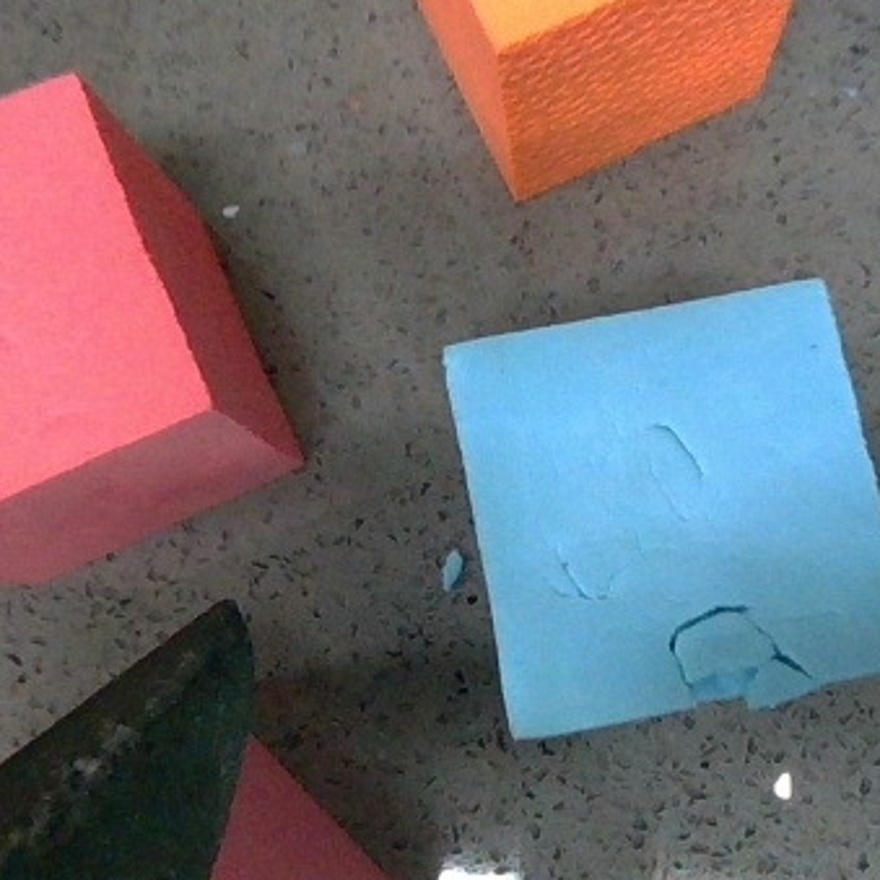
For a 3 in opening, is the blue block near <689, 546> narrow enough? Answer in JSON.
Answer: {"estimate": true}
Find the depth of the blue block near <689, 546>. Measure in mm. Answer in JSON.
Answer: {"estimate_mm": 143}
